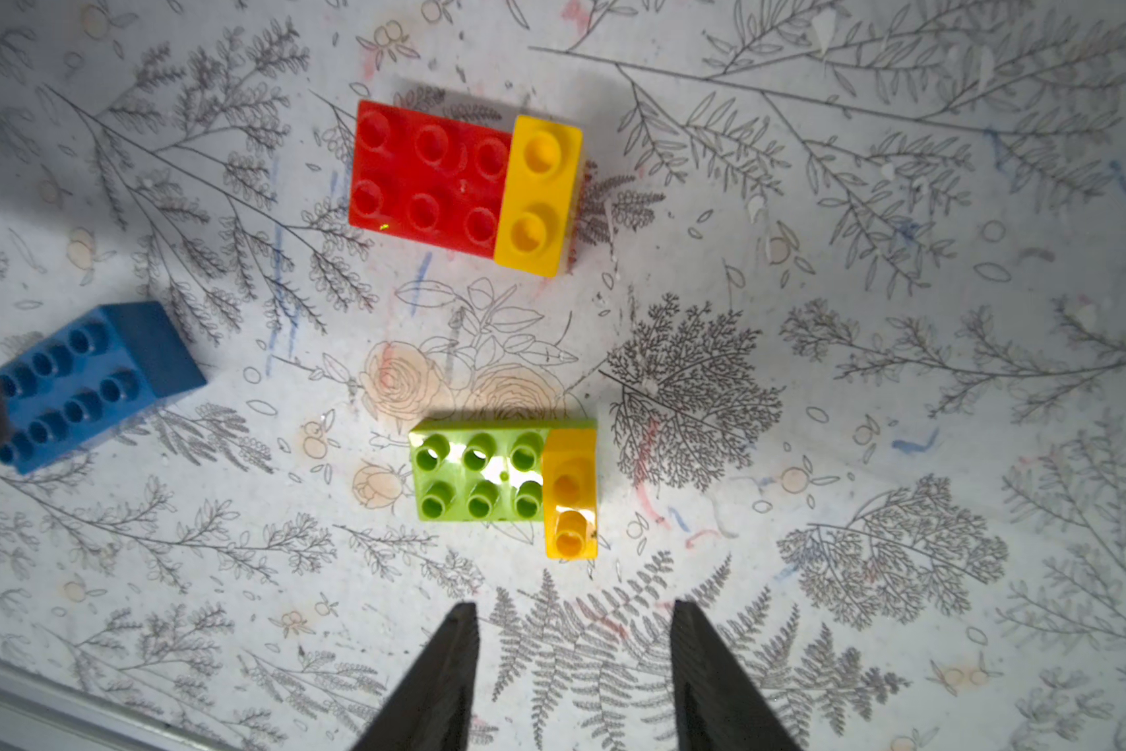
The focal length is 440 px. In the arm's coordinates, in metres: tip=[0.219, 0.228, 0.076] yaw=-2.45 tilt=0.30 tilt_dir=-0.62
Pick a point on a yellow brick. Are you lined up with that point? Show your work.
Yellow brick: pixel (570, 497)
Where the gripper would land: (585, 538)
Offset right in the image ≈ -0.005 m
Offset up in the image ≈ 0.012 m
Image right, in the arm's axes = (cos(yaw), sin(yaw)) = (cos(-2.45), sin(-2.45)) = (-0.770, -0.638)
Image up, in the arm's axes = (-sin(yaw), cos(yaw)) = (0.638, -0.770)
Move = offset right * image right + offset up * image up = -0.005 * (-0.770, -0.638) + 0.012 * (0.638, -0.770) = (0.012, -0.006) m
Target = tip + move = (0.219, 0.228) + (0.012, -0.006) = (0.231, 0.222) m
Distance to move = sqrt(0.012^2 + (-0.006)^2) = 0.013 m
Lined up (within 0.02 m)? 0.013 < 0.02, so yes
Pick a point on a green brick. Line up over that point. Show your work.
Green brick: pixel (478, 478)
Where the gripper would land: (585, 538)
Offset right in the image ≈ -0.038 m
Offset up in the image ≈ 0.006 m
Image right, in the arm's axes = (cos(yaw), sin(yaw)) = (cos(-2.45), sin(-2.45)) = (-0.770, -0.638)
Image up, in the arm's axes = (-sin(yaw), cos(yaw)) = (0.638, -0.770)
Move = offset right * image right + offset up * image up = -0.038 * (-0.770, -0.638) + 0.006 * (0.638, -0.770) = (0.033, 0.020) m
Target = tip + move = (0.219, 0.228) + (0.033, 0.020) = (0.252, 0.248) m
Distance to move = sqrt(0.033^2 + 0.020^2) = 0.039 m
Lined up before the move (within 0.02 m)? 0.039 >= 0.02, so no
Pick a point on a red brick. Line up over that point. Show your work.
Red brick: pixel (427, 176)
Where the gripper would land: (585, 538)
Offset right in the image ≈ -0.045 m
Offset up in the image ≈ 0.094 m
Image right, in the arm's axes = (cos(yaw), sin(yaw)) = (cos(-2.45), sin(-2.45)) = (-0.770, -0.638)
Image up, in the arm's axes = (-sin(yaw), cos(yaw)) = (0.638, -0.770)
Move = offset right * image right + offset up * image up = -0.045 * (-0.770, -0.638) + 0.094 * (0.638, -0.770) = (0.095, -0.044) m
Target = tip + move = (0.219, 0.228) + (0.095, -0.044) = (0.314, 0.184) m
Distance to move = sqrt(0.095^2 + (-0.044)^2) = 0.105 m
Lined up before the move (within 0.02 m)? 0.105 >= 0.02, so no
